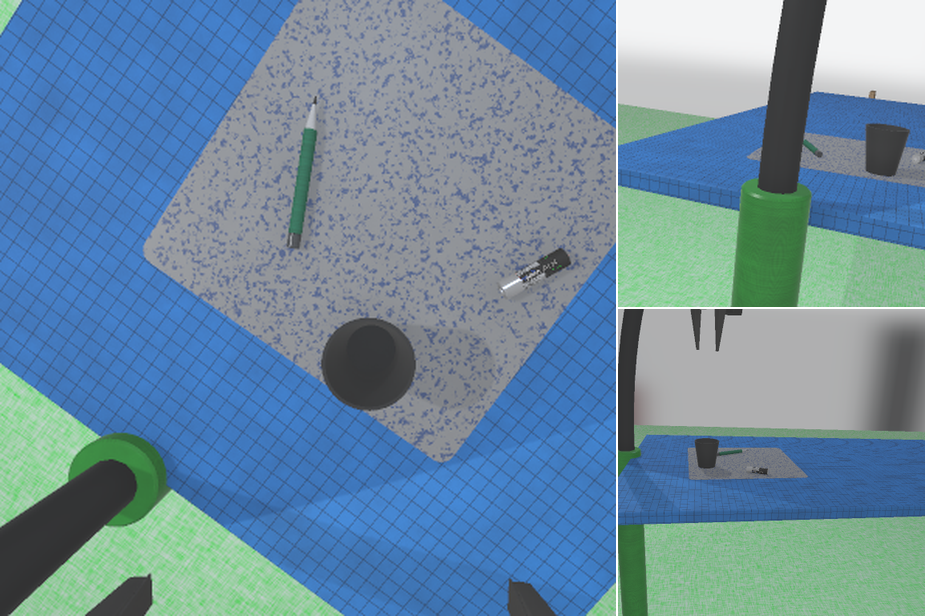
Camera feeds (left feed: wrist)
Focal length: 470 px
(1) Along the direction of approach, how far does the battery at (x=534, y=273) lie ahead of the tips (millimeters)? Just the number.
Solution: 325
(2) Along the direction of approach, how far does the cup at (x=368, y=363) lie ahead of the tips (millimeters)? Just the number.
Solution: 341
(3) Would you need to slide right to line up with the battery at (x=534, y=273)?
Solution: yes
